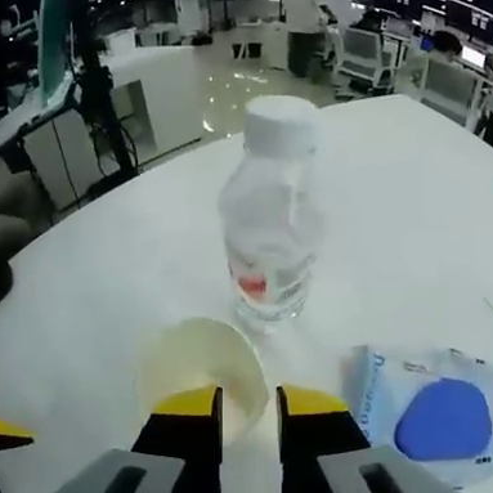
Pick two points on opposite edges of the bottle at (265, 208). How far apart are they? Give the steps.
Actual span ≈ 4.9 cm
Edge pixels: (219, 210), (316, 206)
Span in pixels = √((316 - 219)² + (210 - 206)²) = 97 px
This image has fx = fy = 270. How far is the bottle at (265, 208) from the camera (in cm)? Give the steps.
Depth = focal length × actual span / span in pixels = 270 × 4.9 / 97 = 13.6 cm
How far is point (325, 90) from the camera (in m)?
2.561
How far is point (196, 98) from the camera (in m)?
1.557
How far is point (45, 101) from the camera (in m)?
0.283
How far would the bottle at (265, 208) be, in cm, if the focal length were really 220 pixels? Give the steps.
Depth = focal length × actual span / span in pixels = 220 × 4.9 / 97 = 11.1 cm
